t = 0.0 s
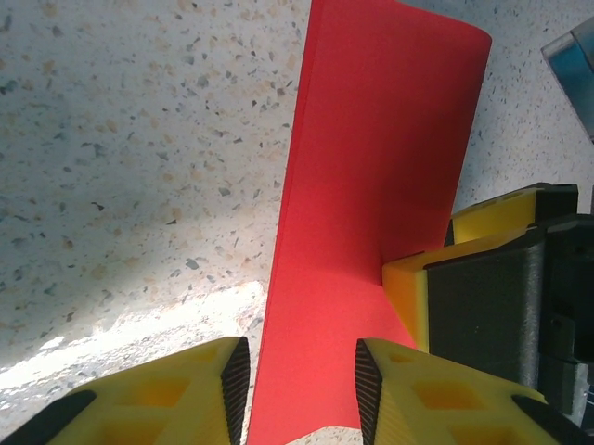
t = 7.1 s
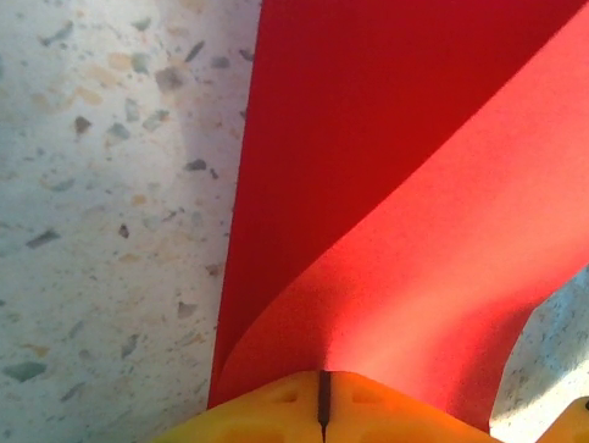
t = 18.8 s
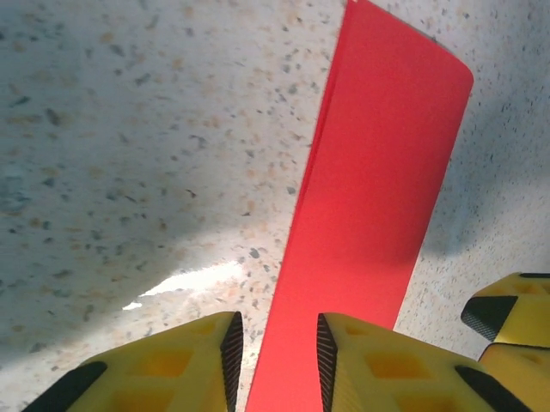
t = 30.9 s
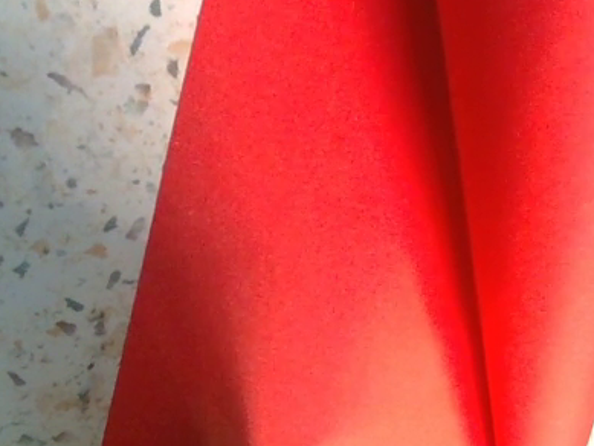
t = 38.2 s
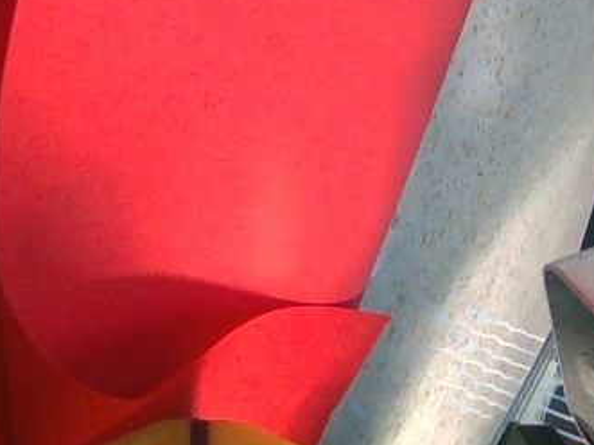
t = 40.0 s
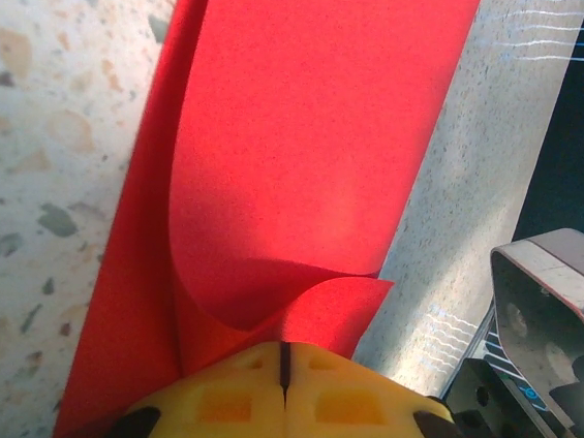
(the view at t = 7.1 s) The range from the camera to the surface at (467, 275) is eleven centimetres.
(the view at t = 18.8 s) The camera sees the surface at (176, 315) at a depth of eleven centimetres.
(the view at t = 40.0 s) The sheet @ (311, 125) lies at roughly eight centimetres from the camera.
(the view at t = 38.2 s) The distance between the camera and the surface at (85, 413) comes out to seven centimetres.
